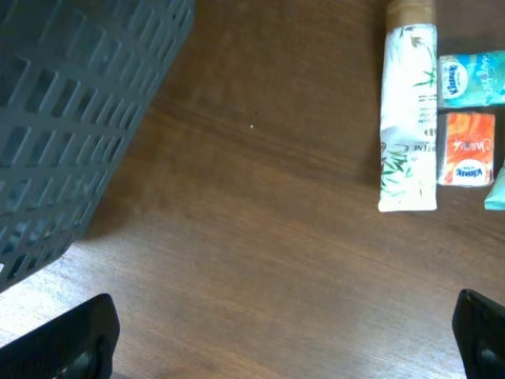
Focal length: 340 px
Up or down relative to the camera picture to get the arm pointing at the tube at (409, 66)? Up.
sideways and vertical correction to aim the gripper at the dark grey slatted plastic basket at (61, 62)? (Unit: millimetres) Left by 133 mm, up by 52 mm.
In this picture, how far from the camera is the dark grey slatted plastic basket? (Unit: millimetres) 198 mm.
